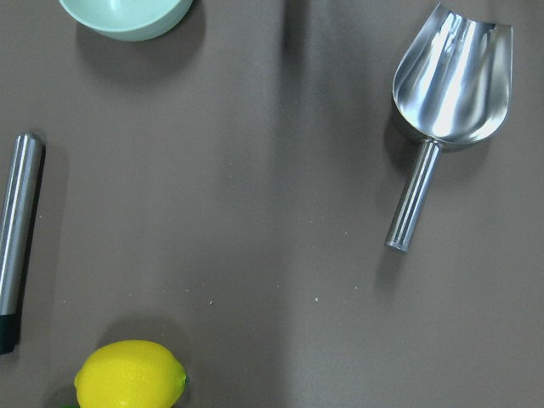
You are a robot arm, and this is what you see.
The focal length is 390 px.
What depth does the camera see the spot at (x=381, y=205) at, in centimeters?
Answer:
35.9
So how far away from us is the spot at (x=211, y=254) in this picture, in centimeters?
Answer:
36.7
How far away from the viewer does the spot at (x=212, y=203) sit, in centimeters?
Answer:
37.2
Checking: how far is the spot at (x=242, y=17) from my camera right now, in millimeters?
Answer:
392
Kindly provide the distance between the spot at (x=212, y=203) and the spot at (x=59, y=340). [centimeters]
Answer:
19.2
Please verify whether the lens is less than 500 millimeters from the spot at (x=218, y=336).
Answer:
Yes.
